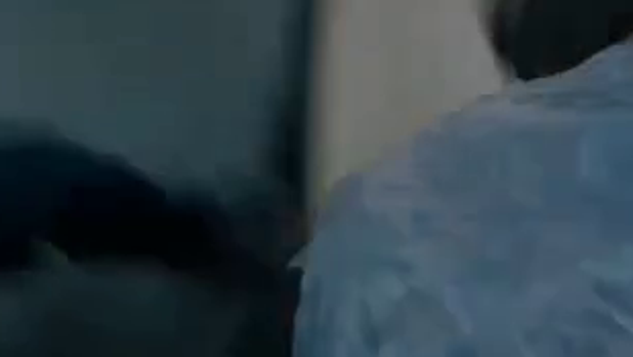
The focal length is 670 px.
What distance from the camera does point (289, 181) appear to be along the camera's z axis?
404 mm

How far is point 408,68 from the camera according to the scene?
0.42 metres

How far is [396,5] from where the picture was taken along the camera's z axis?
440mm

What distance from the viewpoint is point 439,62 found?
0.42 m

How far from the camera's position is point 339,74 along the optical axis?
42.9 cm

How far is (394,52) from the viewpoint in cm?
42.7

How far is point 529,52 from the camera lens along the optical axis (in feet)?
0.80
